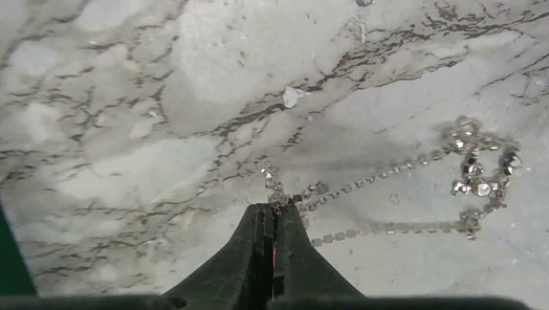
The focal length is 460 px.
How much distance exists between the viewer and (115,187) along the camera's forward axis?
0.196 meters

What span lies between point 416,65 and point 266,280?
0.103 metres

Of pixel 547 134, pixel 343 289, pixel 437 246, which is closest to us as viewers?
pixel 343 289

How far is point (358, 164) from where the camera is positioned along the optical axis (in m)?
0.172

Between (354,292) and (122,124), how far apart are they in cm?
13.6

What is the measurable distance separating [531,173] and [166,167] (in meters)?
0.141

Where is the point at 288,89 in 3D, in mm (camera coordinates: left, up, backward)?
(-5, 24, -169)

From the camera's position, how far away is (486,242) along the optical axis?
0.561 ft

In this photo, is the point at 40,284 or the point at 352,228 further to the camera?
the point at 40,284

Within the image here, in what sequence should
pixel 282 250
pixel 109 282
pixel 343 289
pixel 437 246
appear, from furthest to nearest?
pixel 109 282
pixel 437 246
pixel 282 250
pixel 343 289

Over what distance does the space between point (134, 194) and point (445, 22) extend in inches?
5.49

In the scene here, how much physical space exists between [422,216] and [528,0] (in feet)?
0.274

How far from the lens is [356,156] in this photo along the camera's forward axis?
0.171 metres

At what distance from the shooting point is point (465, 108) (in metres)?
0.158

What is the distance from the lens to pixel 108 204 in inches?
7.84

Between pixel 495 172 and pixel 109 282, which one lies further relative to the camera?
pixel 109 282

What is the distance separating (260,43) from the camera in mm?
166

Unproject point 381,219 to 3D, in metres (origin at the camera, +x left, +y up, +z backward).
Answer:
(-0.042, -0.025, -0.176)

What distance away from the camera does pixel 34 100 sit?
19.1cm

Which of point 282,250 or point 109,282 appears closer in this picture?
point 282,250

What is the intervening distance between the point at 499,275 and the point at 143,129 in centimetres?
15.3

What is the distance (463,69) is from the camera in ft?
0.507

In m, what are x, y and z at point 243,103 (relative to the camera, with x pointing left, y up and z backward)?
(0.012, 0.020, -0.174)
